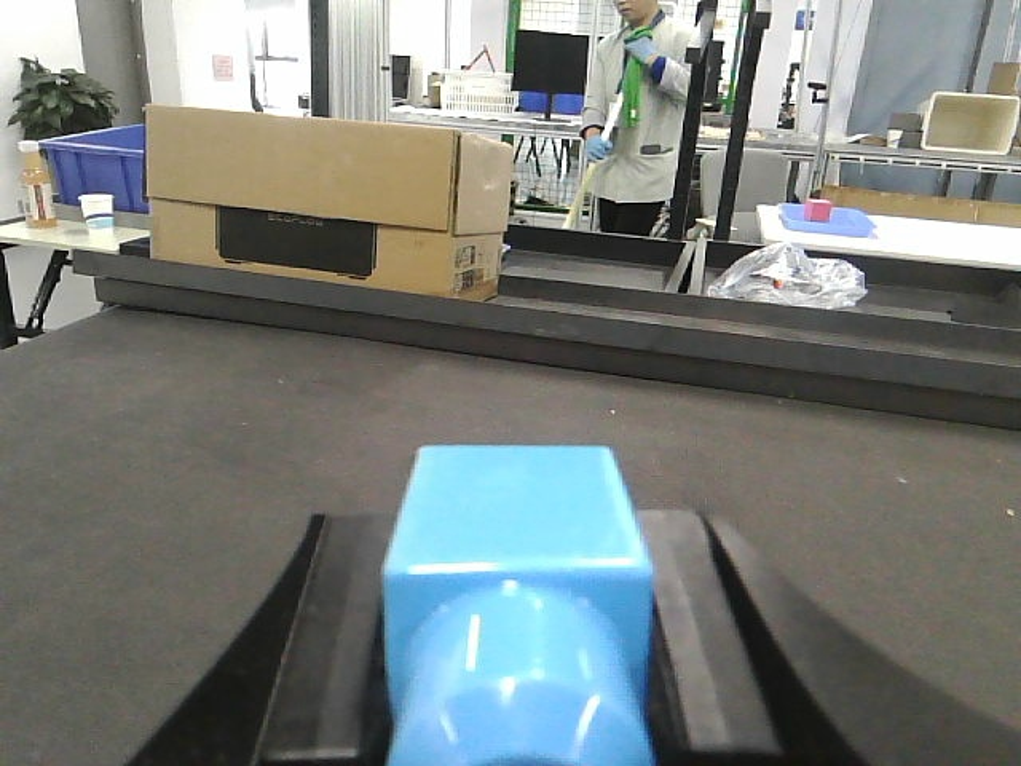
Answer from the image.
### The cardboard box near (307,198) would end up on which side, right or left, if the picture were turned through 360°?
left

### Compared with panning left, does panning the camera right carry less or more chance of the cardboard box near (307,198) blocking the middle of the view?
less

